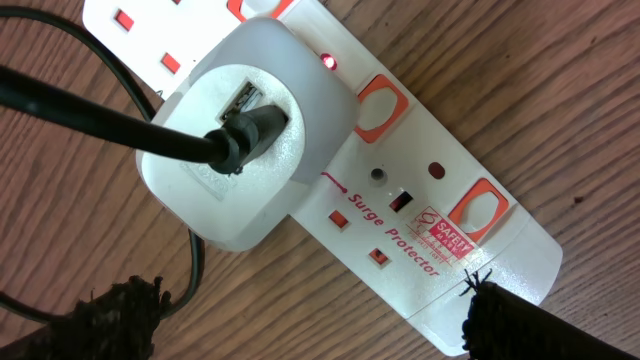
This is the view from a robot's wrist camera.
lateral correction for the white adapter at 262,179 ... 1.5 centimeters left
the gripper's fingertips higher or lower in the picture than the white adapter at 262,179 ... lower
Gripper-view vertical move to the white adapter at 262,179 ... up
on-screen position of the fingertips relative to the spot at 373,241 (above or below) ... below
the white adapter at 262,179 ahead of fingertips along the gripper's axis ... 1.0 centimeters
